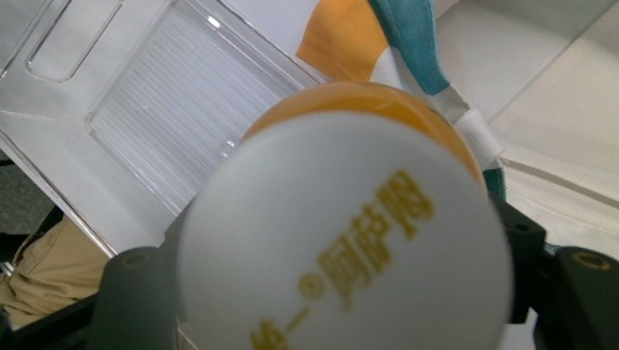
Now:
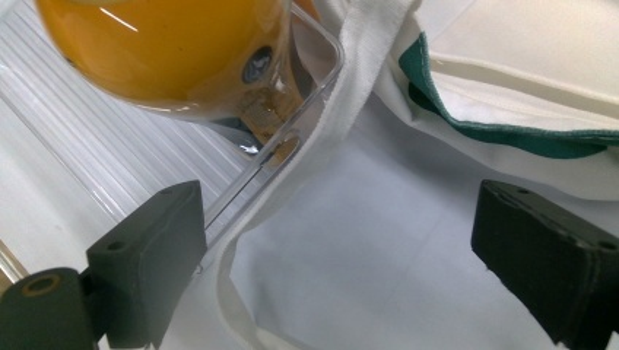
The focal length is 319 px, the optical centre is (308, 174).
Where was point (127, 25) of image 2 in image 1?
moved
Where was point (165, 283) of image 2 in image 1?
on the gripper
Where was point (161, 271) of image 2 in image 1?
on the gripper
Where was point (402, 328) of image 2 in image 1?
out of view
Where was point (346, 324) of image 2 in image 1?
out of view
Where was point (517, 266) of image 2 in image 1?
on the gripper
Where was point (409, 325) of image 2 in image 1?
out of view
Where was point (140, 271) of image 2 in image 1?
on the gripper
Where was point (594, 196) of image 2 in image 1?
out of view
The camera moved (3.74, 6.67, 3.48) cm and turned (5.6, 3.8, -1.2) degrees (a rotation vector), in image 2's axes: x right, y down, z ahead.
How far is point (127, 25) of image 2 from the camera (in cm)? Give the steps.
In image 1: it moved, so can't triangulate
Depth ≈ 6.5 cm
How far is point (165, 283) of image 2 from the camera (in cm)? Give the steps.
In image 1: it moves with the camera, so can't triangulate
Depth ≈ 7.2 cm
